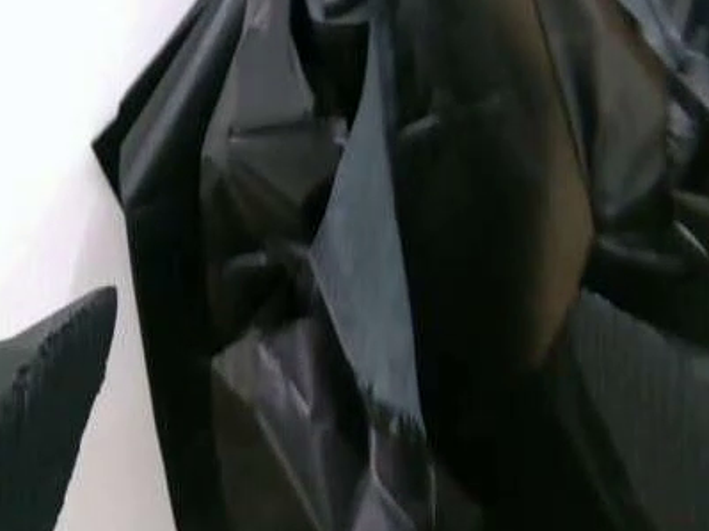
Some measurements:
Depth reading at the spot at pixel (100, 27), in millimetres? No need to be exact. Around 304 millimetres.
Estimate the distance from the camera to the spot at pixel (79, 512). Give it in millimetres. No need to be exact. Around 350 millimetres.
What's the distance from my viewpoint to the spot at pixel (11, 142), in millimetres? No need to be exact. Around 291 millimetres.
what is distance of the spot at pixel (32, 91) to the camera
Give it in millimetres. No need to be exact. Around 292 millimetres.
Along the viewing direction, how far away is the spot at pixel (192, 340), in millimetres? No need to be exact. Around 327 millimetres.
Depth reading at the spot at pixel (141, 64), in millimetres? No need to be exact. Around 319 millimetres.
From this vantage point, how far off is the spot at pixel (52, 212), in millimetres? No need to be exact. Around 308 millimetres.
